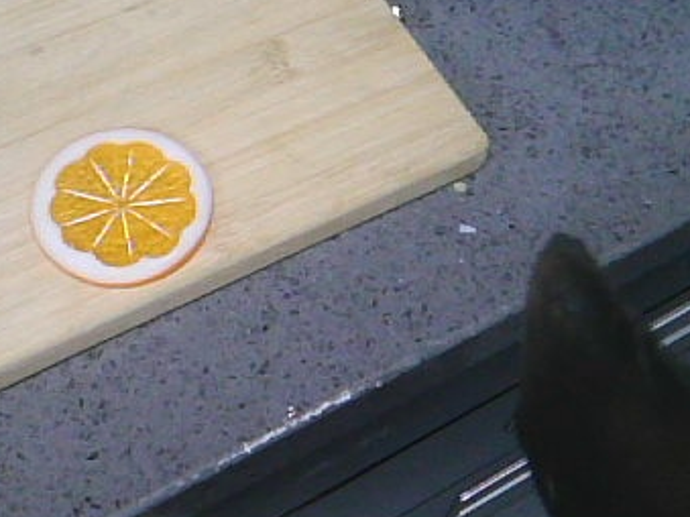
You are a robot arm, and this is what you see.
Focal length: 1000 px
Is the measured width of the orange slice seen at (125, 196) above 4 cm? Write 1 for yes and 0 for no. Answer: 1
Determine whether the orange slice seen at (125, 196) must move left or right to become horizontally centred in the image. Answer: Right.
